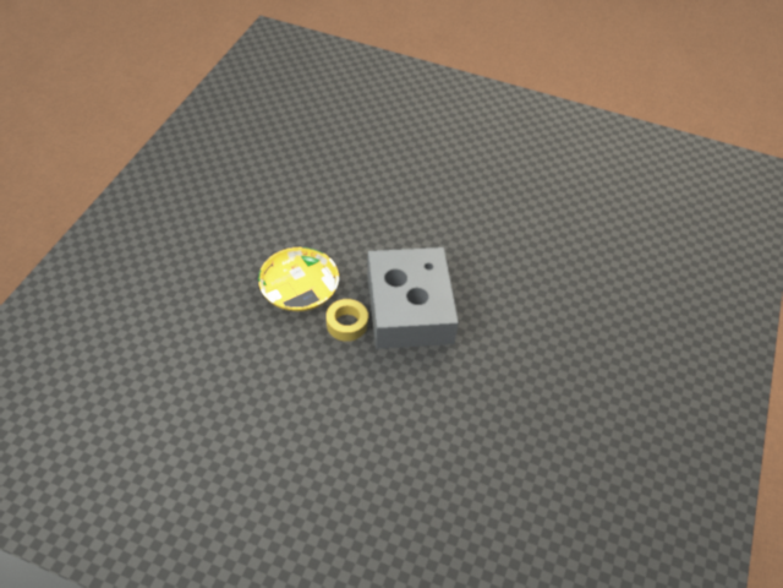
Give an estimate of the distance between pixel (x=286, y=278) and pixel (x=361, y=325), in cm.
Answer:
12.9
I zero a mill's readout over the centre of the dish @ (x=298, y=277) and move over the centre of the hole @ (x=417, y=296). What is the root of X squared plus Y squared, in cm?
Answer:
15.6
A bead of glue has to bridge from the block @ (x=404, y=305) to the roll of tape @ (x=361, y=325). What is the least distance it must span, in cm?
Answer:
0.7
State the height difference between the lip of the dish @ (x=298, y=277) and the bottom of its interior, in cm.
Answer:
1.4
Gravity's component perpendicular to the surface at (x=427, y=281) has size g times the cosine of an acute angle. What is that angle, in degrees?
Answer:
0
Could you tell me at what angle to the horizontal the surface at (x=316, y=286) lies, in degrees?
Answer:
0
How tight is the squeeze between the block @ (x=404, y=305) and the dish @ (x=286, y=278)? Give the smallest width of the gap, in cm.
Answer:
3.9
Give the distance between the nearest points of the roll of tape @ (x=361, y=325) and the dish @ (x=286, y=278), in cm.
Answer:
1.2
